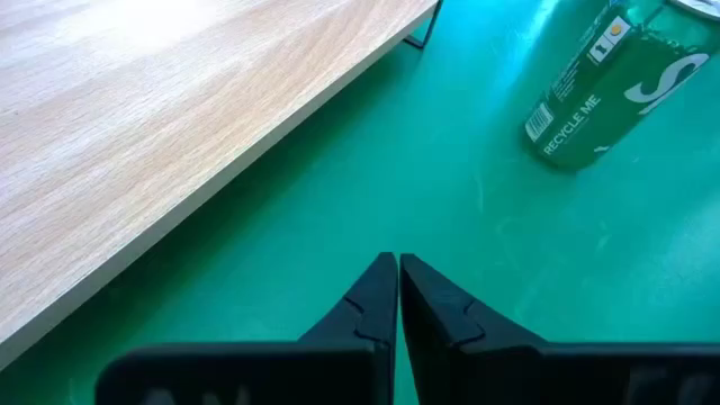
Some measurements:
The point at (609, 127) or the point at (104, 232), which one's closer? the point at (104, 232)
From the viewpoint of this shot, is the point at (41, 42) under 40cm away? yes
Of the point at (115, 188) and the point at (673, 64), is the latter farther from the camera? yes
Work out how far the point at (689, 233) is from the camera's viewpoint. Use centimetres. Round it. 27cm
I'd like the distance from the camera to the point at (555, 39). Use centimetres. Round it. 41cm
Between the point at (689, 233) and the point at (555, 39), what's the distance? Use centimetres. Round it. 25cm
